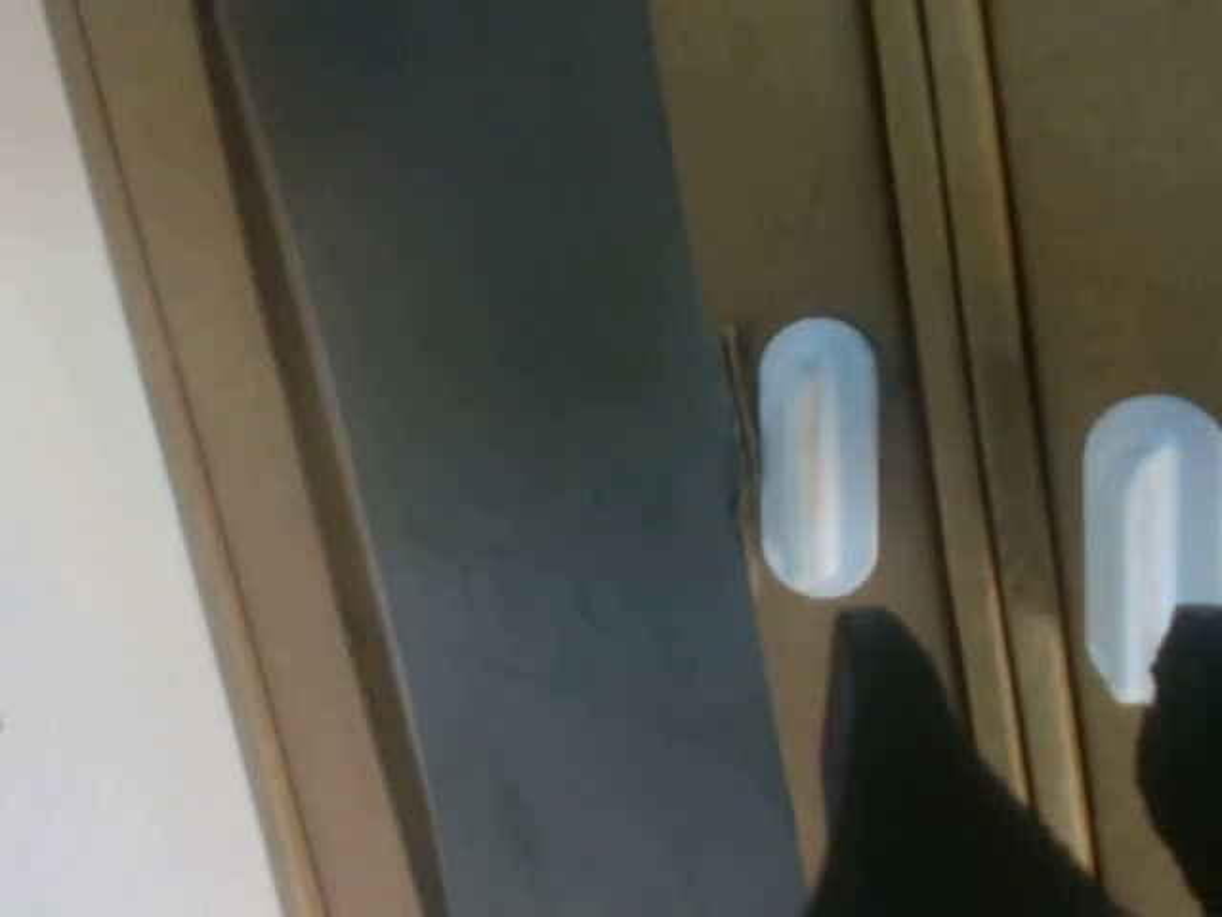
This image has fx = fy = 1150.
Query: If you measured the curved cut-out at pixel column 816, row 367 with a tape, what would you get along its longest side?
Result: around 0.037m
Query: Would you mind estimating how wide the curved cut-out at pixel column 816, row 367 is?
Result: around 0.015m
